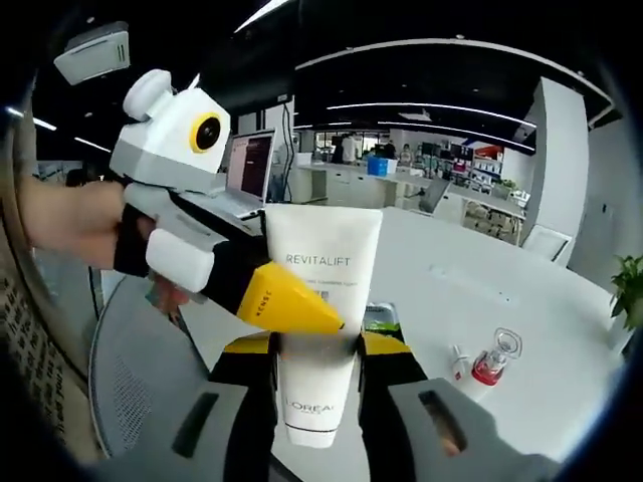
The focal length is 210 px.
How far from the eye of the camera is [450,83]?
97.15 inches

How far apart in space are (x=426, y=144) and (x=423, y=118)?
853mm

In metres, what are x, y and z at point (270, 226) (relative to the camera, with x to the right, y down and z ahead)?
(-0.021, -0.006, 0.090)

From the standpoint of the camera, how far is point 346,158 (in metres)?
4.192

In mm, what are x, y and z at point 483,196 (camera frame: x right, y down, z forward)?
(2178, -587, 2135)

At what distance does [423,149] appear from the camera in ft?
15.659

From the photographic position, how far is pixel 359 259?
0.302ft

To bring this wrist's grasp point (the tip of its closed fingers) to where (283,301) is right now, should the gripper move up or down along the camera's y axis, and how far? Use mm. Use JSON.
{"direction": "up", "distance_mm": 30}

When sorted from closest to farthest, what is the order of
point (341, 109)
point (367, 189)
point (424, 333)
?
1. point (424, 333)
2. point (367, 189)
3. point (341, 109)

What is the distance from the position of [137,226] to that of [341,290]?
104 mm

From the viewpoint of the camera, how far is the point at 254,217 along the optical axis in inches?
24.03

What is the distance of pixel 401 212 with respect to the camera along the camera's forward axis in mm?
1121

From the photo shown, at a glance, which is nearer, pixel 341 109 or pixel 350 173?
pixel 350 173

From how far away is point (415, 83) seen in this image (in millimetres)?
2942

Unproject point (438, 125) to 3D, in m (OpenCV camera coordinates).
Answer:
(3.412, -3.311, 4.687)

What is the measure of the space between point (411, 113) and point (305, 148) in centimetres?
314.1

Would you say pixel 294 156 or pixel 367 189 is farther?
pixel 294 156

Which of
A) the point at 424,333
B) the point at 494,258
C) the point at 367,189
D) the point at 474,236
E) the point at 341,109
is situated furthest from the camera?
the point at 341,109

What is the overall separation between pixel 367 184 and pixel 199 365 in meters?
2.781

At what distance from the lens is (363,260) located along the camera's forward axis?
0.092 meters

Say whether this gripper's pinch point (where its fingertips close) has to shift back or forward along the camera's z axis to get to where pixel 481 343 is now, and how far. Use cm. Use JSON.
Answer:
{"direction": "forward", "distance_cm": 16.2}

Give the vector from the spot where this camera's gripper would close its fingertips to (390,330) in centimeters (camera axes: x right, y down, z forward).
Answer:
(12.2, 11.5, 22.9)

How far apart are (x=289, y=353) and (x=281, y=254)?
55mm

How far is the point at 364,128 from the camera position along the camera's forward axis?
17.588 feet

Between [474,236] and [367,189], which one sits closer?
[474,236]

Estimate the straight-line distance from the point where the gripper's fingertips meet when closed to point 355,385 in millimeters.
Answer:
213

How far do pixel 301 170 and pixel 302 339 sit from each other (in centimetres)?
386.6
